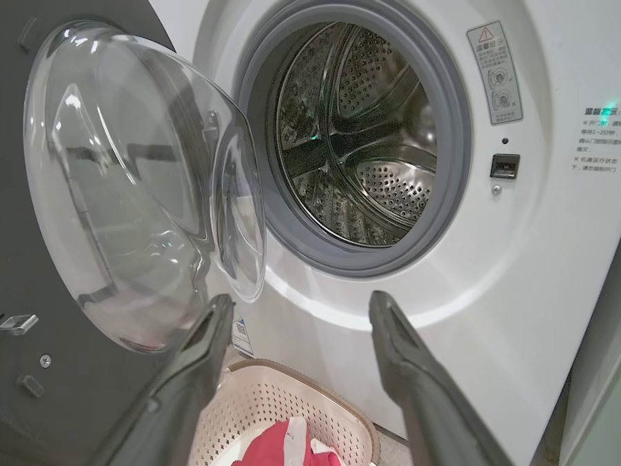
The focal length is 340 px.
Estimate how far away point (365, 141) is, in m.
0.744
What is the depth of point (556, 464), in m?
0.468
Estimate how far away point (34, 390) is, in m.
0.185
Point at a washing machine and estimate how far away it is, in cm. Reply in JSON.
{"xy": [385, 145], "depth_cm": 73.1}
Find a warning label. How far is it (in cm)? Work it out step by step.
Location: (486, 36)
Opposite edges: (484, 25), (509, 121)
Size in pixels = √((509 - 484)² + (121 - 25)²) = 99 px
Physical size ≈ 8.3 cm
Distance from the camera = focal length · physical size / size in pixels = 340 · 8.3 / 99 = 28.5 cm
